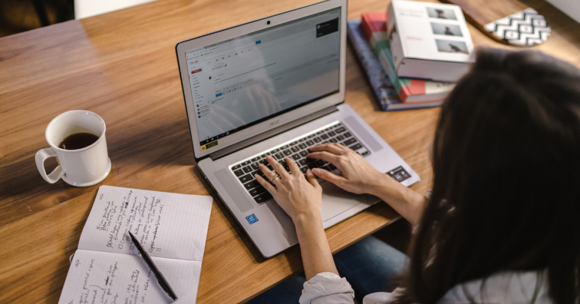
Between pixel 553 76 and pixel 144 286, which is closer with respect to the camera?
pixel 553 76

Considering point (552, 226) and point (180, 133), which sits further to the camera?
point (180, 133)

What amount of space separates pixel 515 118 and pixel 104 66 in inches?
40.7

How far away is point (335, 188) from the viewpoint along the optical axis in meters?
0.86

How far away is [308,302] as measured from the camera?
0.72 m

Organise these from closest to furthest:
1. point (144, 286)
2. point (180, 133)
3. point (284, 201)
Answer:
point (144, 286) → point (284, 201) → point (180, 133)

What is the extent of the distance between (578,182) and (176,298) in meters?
0.62

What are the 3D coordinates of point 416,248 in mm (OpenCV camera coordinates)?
(195, 148, 583)

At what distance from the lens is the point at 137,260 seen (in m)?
0.70

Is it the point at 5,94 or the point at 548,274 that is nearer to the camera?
the point at 548,274

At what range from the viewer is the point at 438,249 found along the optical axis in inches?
21.7

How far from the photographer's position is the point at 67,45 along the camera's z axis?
1.11 meters

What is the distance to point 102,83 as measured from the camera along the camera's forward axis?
103cm

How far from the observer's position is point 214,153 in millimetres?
889

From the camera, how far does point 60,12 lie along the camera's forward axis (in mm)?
1719

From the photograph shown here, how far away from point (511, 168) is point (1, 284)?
838mm

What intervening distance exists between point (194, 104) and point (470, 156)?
1.77 ft

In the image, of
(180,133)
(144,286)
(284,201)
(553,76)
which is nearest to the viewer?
(553,76)

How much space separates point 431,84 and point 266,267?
2.26 ft

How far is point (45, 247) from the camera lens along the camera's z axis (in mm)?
723

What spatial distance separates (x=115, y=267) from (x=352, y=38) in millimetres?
947

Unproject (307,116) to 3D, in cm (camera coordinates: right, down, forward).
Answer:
(5, -9, 99)

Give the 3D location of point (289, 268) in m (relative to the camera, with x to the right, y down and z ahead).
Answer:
(0.00, 0.23, 0.73)
